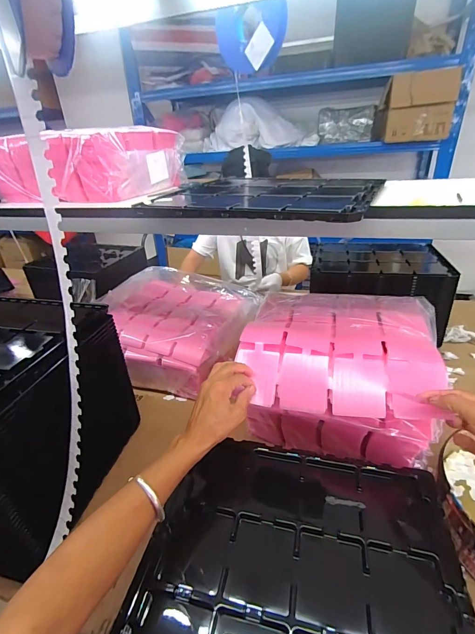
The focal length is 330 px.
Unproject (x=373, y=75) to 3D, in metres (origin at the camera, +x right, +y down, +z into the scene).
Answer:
(0.754, -1.330, 1.860)

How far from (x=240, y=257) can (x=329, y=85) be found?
4.138 ft

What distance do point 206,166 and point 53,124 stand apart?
1093mm

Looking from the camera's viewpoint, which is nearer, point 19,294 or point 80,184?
point 80,184

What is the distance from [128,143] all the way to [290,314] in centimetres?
49.2

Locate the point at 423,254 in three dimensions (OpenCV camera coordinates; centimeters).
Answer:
(57.2, -18.9, 101.8)

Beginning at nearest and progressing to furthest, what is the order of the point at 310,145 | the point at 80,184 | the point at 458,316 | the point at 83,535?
1. the point at 83,535
2. the point at 80,184
3. the point at 458,316
4. the point at 310,145

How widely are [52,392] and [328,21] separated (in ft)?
7.068

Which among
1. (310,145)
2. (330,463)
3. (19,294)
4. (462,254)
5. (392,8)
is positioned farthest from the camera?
(462,254)

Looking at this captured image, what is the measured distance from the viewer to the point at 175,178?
2.770ft

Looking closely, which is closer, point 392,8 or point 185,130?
point 392,8

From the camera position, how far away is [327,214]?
42.0 centimetres

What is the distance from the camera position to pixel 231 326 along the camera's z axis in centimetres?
80.2

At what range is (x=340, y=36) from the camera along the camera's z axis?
1.745 metres

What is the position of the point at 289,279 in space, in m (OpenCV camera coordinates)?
(0.219, -0.153, 1.386)

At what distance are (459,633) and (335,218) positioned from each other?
1.523 feet

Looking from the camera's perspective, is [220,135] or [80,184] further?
[220,135]

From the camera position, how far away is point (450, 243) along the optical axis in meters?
2.439

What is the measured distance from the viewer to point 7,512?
0.467m

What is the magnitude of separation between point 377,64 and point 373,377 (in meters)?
2.044

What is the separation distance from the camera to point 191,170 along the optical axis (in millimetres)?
2286

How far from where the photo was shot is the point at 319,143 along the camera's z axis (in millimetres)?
2090

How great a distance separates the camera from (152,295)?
93.9cm
